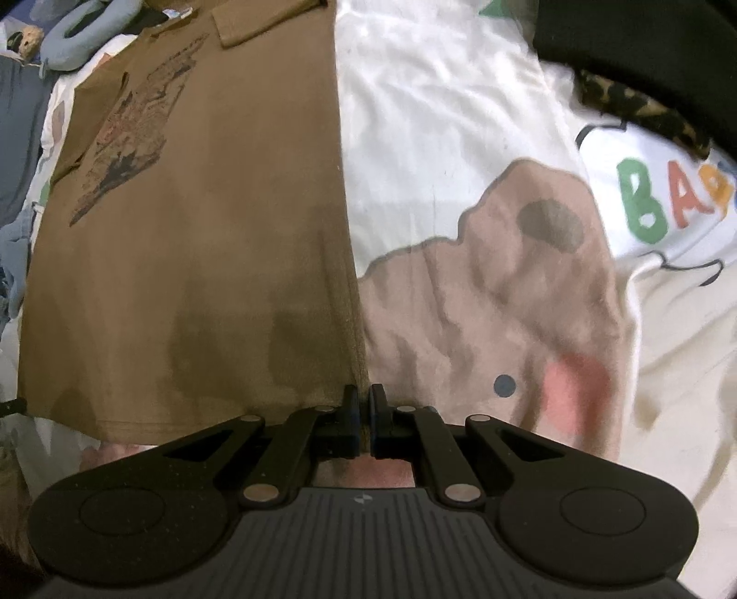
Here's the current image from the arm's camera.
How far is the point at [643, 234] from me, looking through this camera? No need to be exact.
Depth: 12cm.
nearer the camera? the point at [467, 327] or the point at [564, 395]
The closer one is the point at [564, 395].
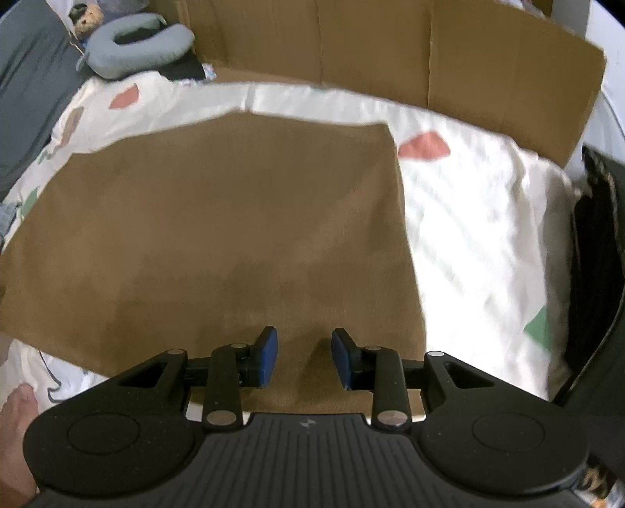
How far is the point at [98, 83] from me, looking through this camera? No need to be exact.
Depth: 47cm.
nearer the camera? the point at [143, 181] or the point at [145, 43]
The closer one is the point at [143, 181].
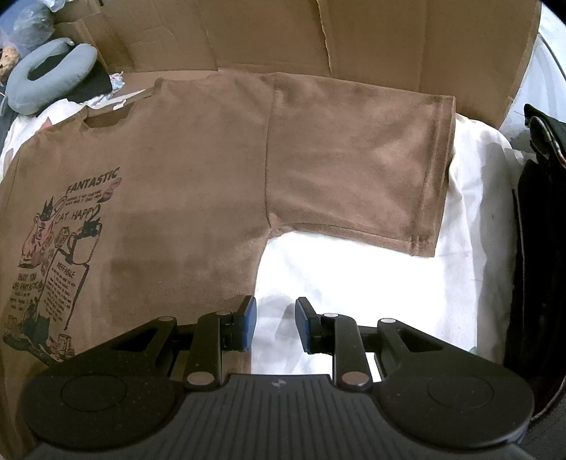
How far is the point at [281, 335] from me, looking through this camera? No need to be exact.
Depth: 16cm.
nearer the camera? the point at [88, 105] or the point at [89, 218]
The closer one is the point at [89, 218].
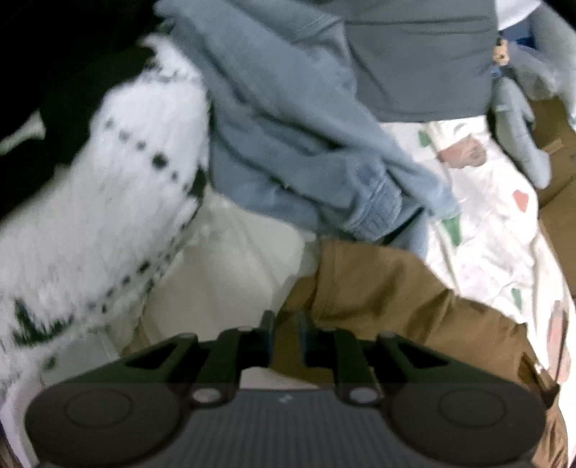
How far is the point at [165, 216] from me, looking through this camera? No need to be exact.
Depth: 19cm.
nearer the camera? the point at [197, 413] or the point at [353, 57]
The closer one is the point at [197, 413].
